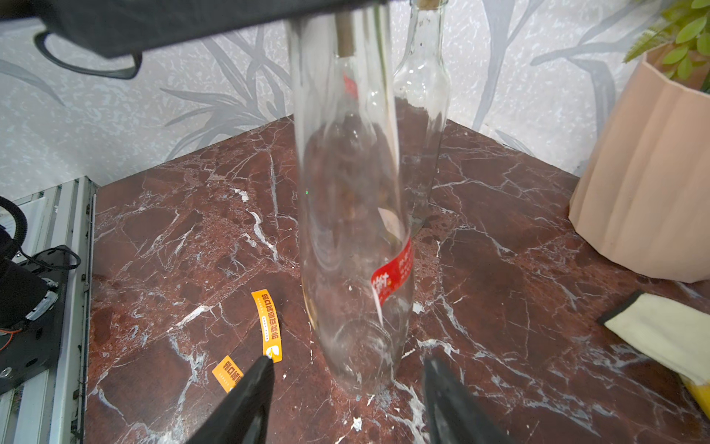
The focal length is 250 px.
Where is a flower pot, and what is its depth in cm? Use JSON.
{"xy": [639, 204], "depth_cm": 25.5}
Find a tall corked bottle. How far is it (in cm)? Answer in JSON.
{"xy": [422, 80], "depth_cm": 22.4}
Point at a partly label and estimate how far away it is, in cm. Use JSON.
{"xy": [262, 298], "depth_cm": 28.7}
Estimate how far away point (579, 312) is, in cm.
27.6
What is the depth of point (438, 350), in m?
0.262
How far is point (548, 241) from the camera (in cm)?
33.8
